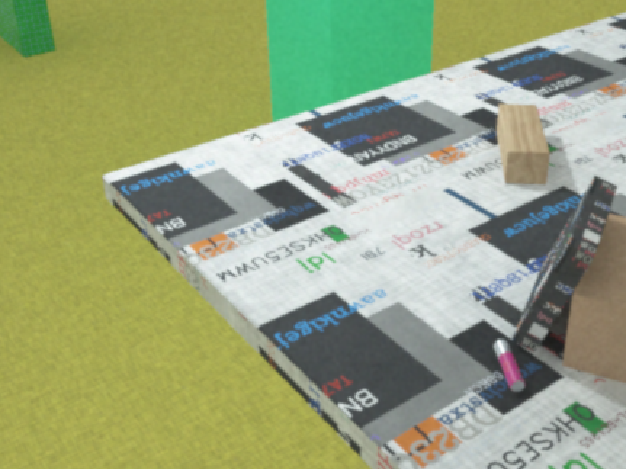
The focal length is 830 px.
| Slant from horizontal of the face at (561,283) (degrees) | 90 |
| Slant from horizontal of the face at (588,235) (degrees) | 18 |
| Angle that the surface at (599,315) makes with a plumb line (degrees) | 0 |
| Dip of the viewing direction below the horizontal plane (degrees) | 33 |
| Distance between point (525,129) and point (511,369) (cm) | 34.0 |
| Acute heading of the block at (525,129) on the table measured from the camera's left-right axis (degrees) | 83 |
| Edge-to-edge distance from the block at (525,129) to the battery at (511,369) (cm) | 25.3 |
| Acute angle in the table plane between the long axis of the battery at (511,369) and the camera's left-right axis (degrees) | 85 |
